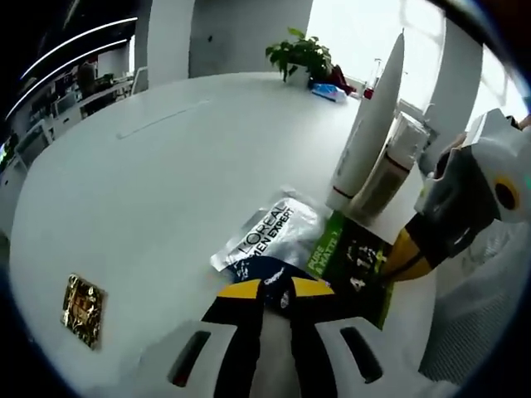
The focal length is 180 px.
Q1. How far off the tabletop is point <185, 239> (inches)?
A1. Point <185, 239> is 0.0 in above the tabletop.

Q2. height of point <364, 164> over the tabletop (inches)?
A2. Point <364, 164> is 2.8 in above the tabletop.

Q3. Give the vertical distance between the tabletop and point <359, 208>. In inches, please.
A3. Measured up from the tabletop, point <359, 208> is at 0.8 in.

